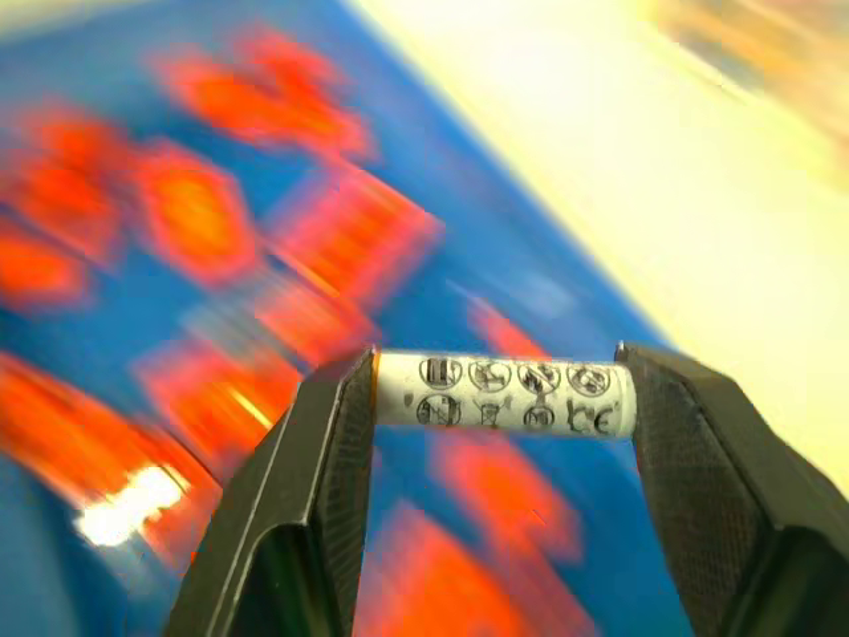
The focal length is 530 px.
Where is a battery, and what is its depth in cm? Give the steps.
Position in the image: (496, 394)
Opposite edges: (377, 388), (636, 402)
Apparent span = √((636 - 377)² + (402 - 388)²) = 259 px
Actual span ≈ 4.6 cm
Distance = focal length · actual span / apparent span = 530 · 4.6 / 259 = 9.4 cm
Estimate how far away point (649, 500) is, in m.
0.09
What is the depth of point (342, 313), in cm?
18.5
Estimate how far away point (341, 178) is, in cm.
21.3
